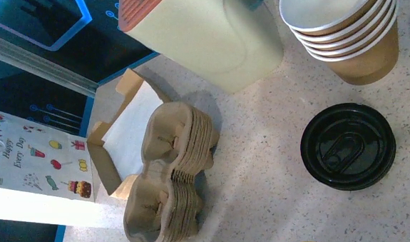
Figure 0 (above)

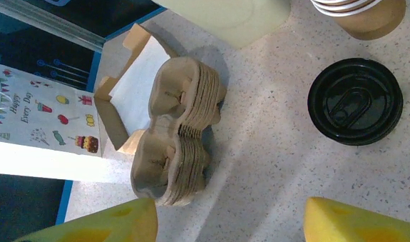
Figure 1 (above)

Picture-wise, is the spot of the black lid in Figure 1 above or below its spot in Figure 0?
above
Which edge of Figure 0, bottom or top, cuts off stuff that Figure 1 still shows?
bottom
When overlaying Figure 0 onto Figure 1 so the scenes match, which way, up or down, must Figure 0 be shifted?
up
